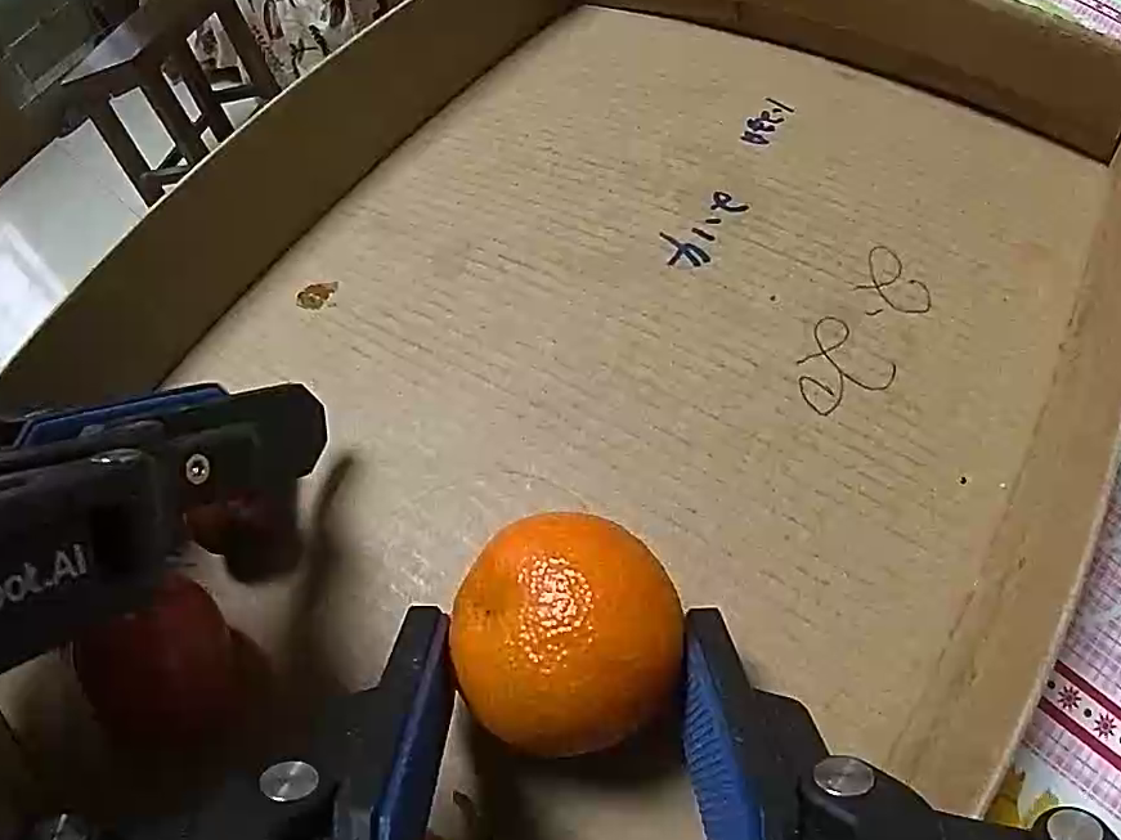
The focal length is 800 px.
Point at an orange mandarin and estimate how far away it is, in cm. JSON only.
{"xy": [565, 633], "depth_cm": 10.2}
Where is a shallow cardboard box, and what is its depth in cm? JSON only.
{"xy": [1106, 337], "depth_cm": 12.6}
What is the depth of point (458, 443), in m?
0.166
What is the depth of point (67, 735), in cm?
14.5
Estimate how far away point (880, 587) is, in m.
0.132
